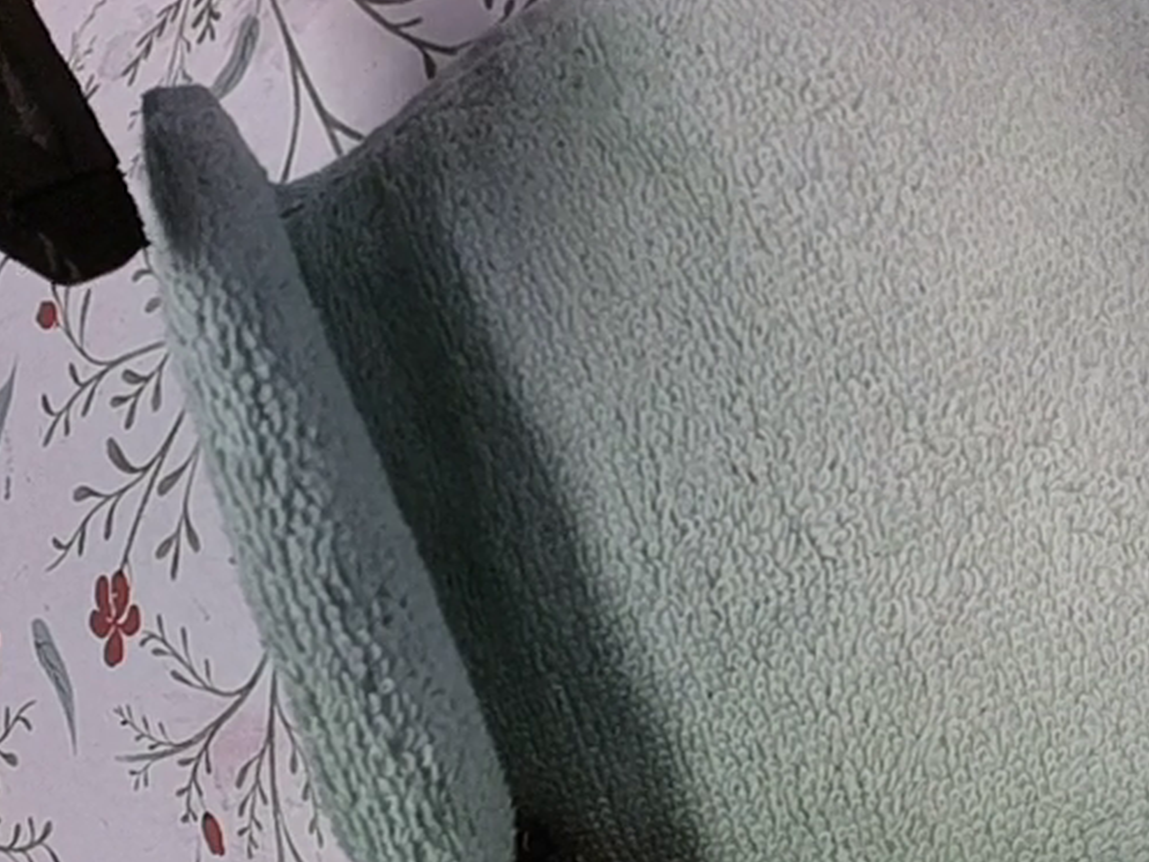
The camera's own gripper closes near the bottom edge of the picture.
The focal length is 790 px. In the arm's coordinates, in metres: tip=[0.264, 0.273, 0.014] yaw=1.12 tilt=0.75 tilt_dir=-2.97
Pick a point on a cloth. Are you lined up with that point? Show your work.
Cloth: at (414, 782)
Where the gripper would land if lowered straight down: (473, 854)
Offset right in the image ≈ 0.009 m (as if seen from straight overhead; perspective puts the point's pixel left of the landing spot)
Offset up in the image ≈ 0.019 m
Image right, in the arm's axes = (cos(yaw), sin(yaw)) = (cos(1.12), sin(1.12)) = (0.436, 0.900)
Image up, in the arm's axes = (-sin(yaw), cos(yaw)) = (-0.900, 0.436)
Move = offset right × image right + offset up × image up = 0.009 × (0.436, 0.900) + 0.019 × (-0.900, 0.436) = (-0.013, 0.016) m
Goal = tip + move = (0.264, 0.273) + (-0.013, 0.016) = (0.251, 0.289) m
Distance to move = √((-0.013)² + 0.016²) = 0.021 m
Lined up (within 0.02 m)? 0.021 ≥ 0.02, so no
